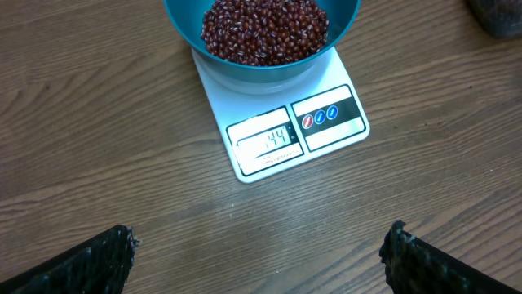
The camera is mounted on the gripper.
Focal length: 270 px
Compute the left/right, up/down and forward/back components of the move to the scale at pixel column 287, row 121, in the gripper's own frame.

27 millimetres right, then 26 millimetres down, then 193 millimetres forward

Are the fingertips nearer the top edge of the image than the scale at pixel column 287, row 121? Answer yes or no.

No

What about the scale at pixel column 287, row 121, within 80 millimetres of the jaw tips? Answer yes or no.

No

